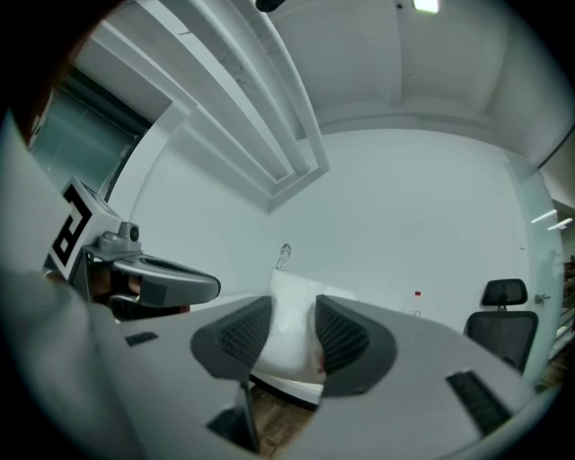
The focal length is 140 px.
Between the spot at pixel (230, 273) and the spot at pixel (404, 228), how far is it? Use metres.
1.207 metres

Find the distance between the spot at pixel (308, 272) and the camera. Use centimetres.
Depth: 93.0 centimetres.

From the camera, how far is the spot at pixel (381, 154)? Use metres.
Maybe 0.927 metres.

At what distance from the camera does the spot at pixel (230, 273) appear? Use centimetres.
About 87.5 centimetres.

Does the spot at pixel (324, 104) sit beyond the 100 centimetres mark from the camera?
yes

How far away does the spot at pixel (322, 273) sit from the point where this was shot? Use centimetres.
Approximately 88.8 centimetres.

